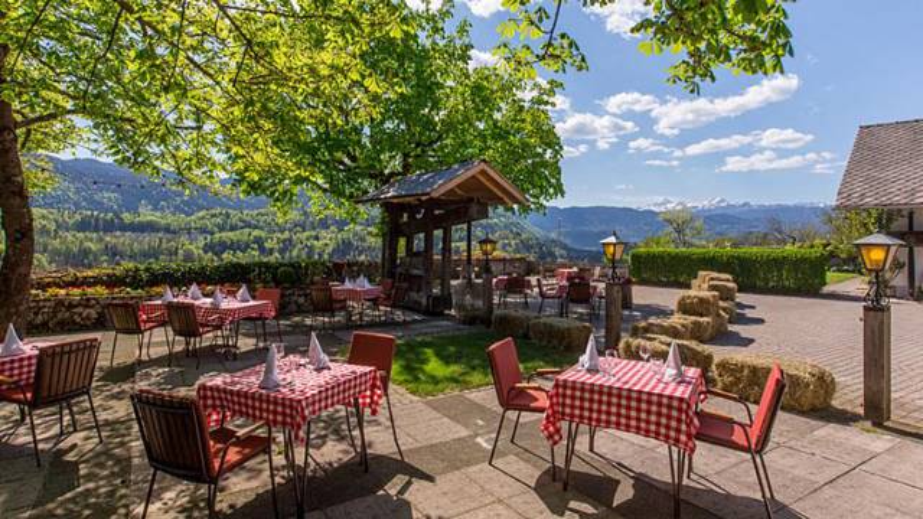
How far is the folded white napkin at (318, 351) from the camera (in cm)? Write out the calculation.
Edge pixels: (311, 332), (329, 368)
Physical size: about 36.9 cm
Size in the image = sqrt((329 - 311)^2 + (368 - 332)^2) = 40 px
Focal length: about 470 px
Distance = focal length * physical size / size in the image = 470 * 36.9 / 40 = 433.6 cm
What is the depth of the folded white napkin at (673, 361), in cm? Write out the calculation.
Edge pixels: (676, 341), (671, 381)
Physical size: about 34.9 cm
Size in the image = sqrt((676 - 671)^2 + (381 - 341)^2) = 40 px
Distance = focal length * physical size / size in the image = 470 * 34.9 / 40 = 410.1 cm
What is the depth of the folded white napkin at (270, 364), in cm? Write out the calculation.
Edge pixels: (274, 344), (263, 389)
Physical size: about 36.3 cm
Size in the image = sqrt((274 - 263)^2 + (389 - 344)^2) = 46 px
Distance = focal length * physical size / size in the image = 470 * 36.3 / 46 = 370.9 cm
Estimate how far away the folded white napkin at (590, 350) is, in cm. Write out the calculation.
Edge pixels: (591, 333), (591, 371)
Physical size: about 34.5 cm
Size in the image = 371 - 333 = 38 px
Distance = focal length * physical size / size in the image = 470 * 34.5 / 38 = 426.7 cm
